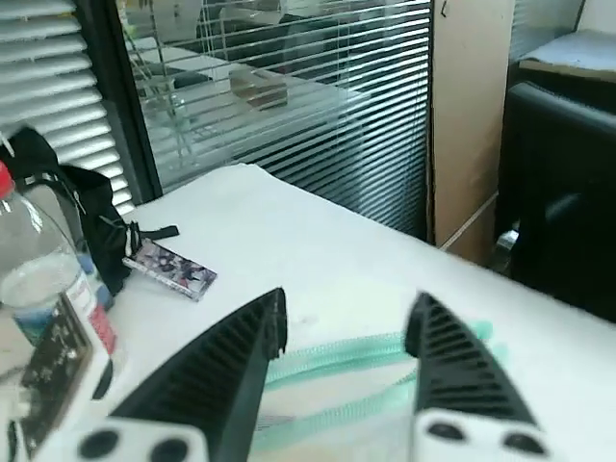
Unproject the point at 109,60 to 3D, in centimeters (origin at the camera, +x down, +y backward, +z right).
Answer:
(-22.8, -58.0, -27.8)

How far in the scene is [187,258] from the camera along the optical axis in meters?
0.572

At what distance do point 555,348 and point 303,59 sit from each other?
673 mm

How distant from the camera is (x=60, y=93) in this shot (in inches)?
22.38

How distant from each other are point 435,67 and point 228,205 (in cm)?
59.6

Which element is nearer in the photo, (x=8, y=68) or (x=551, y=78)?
(x=8, y=68)

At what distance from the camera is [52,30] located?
0.536 meters

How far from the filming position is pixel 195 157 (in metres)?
0.761

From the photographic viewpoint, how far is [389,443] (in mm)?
358

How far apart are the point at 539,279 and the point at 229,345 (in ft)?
2.177

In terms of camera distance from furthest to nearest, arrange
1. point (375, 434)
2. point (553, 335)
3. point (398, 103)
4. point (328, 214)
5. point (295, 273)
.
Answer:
point (398, 103)
point (328, 214)
point (295, 273)
point (553, 335)
point (375, 434)

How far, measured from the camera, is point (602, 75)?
1.216 metres

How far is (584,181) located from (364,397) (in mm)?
350

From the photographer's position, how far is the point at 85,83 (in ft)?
1.910

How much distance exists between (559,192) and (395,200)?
0.704 m

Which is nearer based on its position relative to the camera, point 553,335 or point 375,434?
point 375,434

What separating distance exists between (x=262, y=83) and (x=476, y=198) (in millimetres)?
788

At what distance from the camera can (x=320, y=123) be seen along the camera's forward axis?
94.5 cm

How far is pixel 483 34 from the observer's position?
42.54 inches

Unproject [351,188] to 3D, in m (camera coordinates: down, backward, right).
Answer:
(-0.108, -1.089, 0.085)

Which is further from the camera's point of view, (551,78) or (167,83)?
(551,78)

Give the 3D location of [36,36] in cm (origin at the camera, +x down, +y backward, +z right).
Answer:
(-23.8, -52.6, -34.3)

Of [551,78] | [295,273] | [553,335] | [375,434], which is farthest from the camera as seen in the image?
[551,78]
